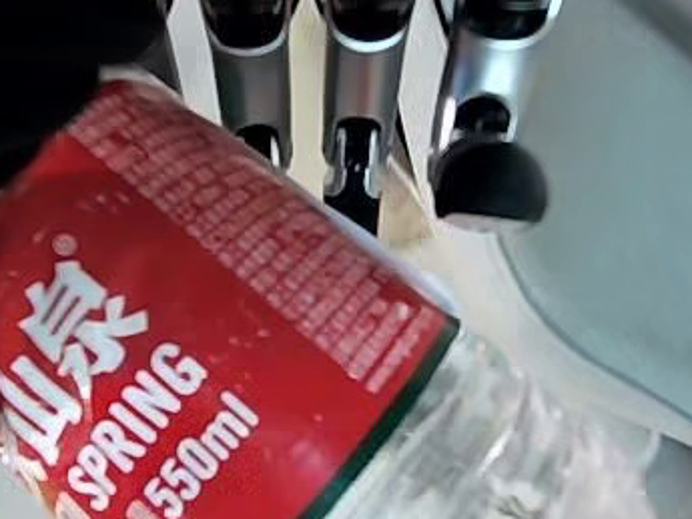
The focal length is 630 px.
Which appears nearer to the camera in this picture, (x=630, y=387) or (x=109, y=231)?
(x=109, y=231)

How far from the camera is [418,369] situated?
0.075 meters

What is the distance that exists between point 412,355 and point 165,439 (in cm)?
3.0

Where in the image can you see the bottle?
[281, 471]

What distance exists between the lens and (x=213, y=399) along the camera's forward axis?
6.7 centimetres

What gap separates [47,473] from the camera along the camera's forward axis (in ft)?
0.227

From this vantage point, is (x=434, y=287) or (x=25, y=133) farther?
(x=434, y=287)

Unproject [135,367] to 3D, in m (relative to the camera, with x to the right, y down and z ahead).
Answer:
(-0.023, 0.012, 0.068)

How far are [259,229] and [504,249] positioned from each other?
330 mm

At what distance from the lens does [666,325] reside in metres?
0.443

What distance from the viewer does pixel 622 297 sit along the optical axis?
1.409 ft

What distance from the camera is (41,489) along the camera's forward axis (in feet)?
0.237

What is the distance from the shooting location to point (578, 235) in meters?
0.432

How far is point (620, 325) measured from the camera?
0.420m

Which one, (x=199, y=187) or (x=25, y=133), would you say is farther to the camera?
(x=199, y=187)

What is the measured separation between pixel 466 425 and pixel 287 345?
0.074 feet

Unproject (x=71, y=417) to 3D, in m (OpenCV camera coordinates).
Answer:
(-0.031, 0.018, 0.068)
